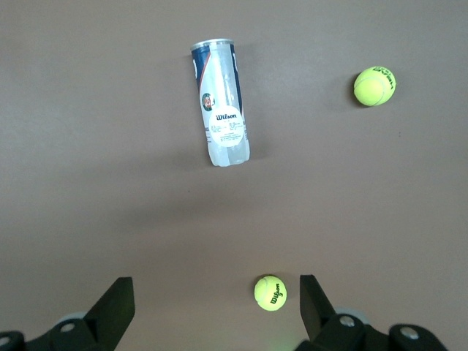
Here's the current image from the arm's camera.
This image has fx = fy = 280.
Query: how much further does the gripper need to advance to be level with the tennis can
[centimeters] Digits only.
Result: 33.0
Query: In the camera on the hand, the tennis can is how much up or down from the gripper center line (centimeters)? Digits only. Positive means down.
Result: -14.8
